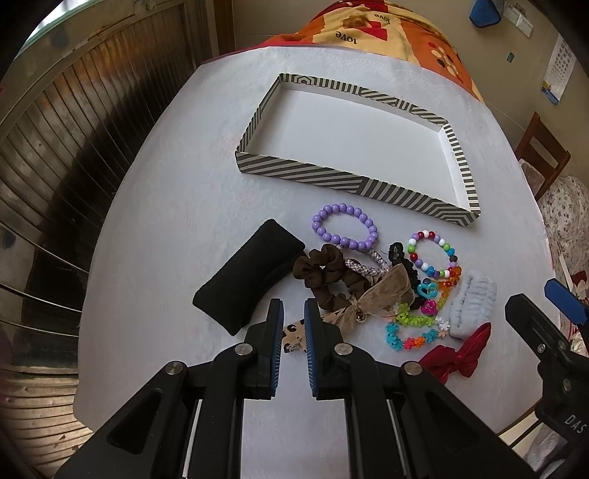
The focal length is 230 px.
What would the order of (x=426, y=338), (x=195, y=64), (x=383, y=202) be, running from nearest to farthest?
(x=426, y=338)
(x=383, y=202)
(x=195, y=64)

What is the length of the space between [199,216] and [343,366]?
221mm

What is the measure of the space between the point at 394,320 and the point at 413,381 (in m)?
0.160

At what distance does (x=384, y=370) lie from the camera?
0.070 metres

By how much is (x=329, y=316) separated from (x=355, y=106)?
1.156ft

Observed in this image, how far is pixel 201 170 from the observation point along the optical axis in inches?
10.34

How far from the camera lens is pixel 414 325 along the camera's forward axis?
0.208 metres

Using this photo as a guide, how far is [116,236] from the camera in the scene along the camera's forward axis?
22.1 centimetres

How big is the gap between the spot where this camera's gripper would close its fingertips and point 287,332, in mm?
76

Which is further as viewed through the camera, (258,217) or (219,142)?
(219,142)

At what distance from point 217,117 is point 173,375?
1.183 feet

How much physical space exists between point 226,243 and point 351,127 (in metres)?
0.257

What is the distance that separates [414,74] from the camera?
0.339 metres

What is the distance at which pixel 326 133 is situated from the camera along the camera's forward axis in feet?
0.987

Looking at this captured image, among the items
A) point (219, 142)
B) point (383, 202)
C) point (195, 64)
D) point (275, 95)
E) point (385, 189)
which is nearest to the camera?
point (385, 189)

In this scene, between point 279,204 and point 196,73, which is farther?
point 196,73

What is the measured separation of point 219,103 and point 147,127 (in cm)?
22.0

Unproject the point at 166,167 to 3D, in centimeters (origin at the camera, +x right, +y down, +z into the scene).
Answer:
(-17.5, -11.0, 26.3)

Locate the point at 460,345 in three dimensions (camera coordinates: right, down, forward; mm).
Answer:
(201, 118, 200)

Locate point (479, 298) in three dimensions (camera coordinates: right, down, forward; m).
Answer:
(0.206, 0.057, 0.186)

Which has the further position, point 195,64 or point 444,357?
point 195,64

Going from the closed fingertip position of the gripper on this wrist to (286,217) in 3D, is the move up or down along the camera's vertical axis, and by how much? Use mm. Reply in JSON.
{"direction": "up", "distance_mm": 67}

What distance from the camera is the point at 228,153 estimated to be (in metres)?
0.276

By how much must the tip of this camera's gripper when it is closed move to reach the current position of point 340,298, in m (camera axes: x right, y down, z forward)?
(0.042, 0.011, 0.068)

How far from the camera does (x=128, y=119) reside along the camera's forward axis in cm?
31.9

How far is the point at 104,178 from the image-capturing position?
303 millimetres

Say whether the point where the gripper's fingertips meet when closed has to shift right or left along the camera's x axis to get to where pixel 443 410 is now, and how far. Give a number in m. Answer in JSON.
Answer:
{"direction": "right", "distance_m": 0.047}
